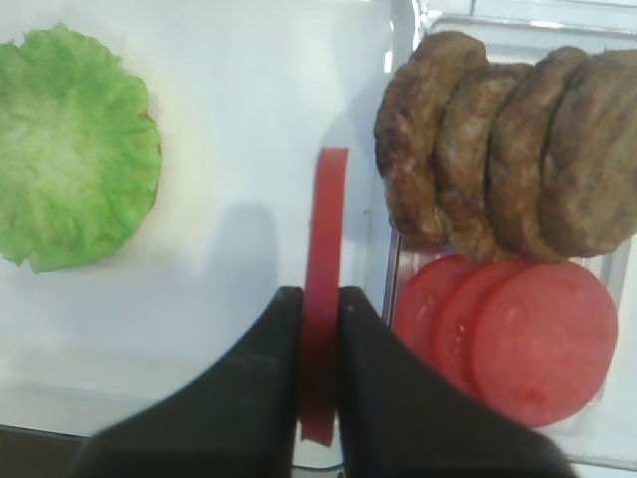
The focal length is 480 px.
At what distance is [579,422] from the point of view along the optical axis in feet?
0.890

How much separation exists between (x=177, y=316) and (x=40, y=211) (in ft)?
0.291

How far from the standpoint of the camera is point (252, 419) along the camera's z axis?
0.061 metres

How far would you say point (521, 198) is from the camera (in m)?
0.195

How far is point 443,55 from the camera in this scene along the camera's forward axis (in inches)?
7.46

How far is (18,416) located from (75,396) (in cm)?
3.3

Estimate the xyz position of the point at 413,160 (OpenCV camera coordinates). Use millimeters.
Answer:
(36, -24, 187)

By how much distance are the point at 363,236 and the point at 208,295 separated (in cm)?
9.2

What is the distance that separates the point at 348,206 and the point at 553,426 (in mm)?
168

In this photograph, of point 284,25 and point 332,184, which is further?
point 284,25

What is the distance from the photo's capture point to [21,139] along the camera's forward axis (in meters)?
0.251

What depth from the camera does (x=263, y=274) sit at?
0.268m

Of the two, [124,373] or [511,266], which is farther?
[124,373]

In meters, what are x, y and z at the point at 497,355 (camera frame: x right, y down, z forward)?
(0.081, 0.060, 0.225)

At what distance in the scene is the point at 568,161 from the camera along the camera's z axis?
19.1cm

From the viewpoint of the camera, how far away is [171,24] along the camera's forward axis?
256 mm

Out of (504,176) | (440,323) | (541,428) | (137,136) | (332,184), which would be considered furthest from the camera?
(541,428)
